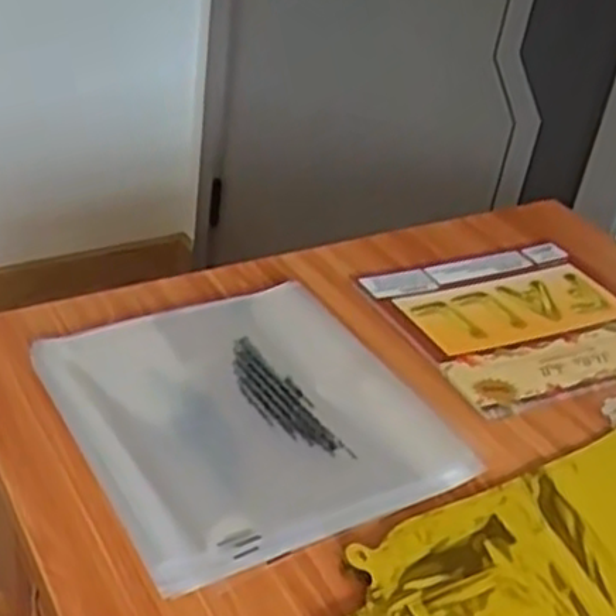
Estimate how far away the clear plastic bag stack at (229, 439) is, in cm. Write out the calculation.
Opposite edges: (31, 350), (480, 471)
Real size ≈ 28.6 cm
Size in the image = √((480 - 31)² + (471 - 350)²) = 465 px
Focal length ≈ 920 px
Depth = focal length · real size / size in the image = 920 · 28.6 / 465 = 56.6 cm
